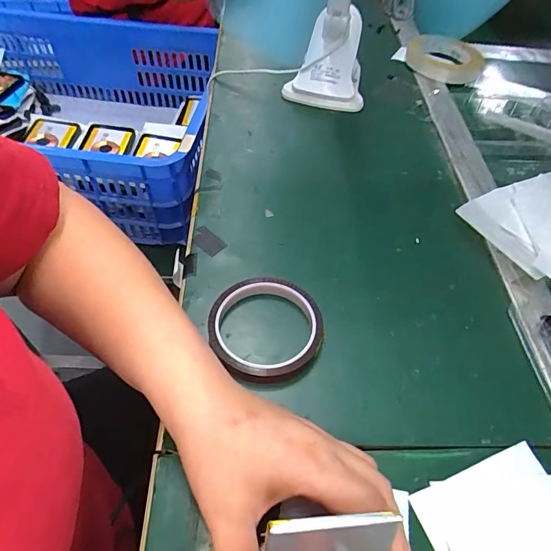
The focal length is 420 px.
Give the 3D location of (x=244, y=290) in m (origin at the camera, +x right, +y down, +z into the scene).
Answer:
(-0.027, 0.013, 0.363)

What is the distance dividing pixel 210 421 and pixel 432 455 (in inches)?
6.51

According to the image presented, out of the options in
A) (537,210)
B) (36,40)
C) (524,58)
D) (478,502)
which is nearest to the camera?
(478,502)

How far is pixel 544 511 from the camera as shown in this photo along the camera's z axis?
272 millimetres

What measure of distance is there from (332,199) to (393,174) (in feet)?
0.290

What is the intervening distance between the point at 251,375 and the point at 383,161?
31.2 cm

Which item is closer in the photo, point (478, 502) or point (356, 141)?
point (478, 502)

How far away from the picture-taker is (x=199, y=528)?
0.261 metres

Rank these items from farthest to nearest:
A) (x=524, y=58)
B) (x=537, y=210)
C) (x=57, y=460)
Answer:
(x=524, y=58)
(x=537, y=210)
(x=57, y=460)

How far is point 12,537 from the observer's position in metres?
0.176

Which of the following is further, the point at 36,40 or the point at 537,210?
the point at 36,40

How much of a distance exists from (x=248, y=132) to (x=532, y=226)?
1.074 ft

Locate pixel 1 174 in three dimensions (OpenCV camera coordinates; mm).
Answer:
(-166, -61, 252)

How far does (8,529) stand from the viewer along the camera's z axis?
175mm

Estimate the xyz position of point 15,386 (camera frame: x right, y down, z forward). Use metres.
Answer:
(-0.125, 0.053, 0.200)

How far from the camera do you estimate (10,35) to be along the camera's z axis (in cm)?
85.2

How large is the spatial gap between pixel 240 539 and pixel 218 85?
1.873ft

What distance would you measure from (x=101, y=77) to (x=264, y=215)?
2.319ft

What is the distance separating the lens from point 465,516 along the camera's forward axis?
0.884 feet

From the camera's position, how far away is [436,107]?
1.830ft

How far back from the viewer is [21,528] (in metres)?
0.181

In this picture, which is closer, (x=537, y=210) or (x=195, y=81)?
(x=537, y=210)

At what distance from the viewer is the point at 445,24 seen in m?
0.804
